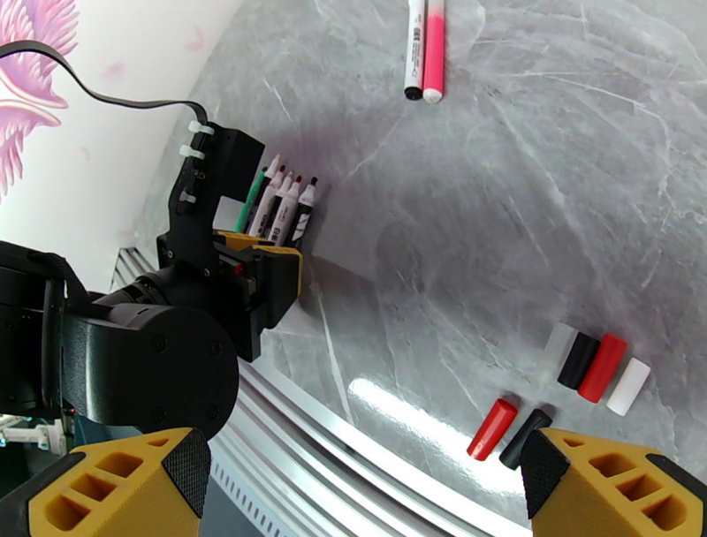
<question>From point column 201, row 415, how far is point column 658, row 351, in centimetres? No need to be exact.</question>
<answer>24</answer>
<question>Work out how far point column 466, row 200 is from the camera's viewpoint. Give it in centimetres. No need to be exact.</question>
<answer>25</answer>
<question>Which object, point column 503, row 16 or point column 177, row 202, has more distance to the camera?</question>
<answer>point column 503, row 16</answer>
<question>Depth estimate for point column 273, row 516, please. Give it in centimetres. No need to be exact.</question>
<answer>29</answer>
